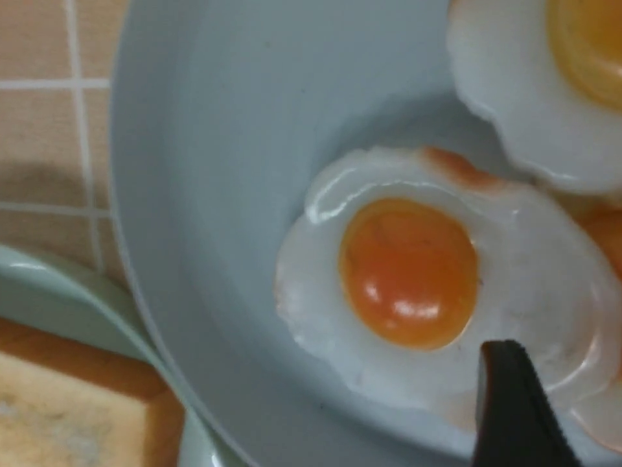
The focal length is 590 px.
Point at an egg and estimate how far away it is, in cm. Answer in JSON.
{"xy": [436, 261], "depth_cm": 13.1}
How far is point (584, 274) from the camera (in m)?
0.125
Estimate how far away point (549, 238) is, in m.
0.126
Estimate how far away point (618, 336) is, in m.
0.126
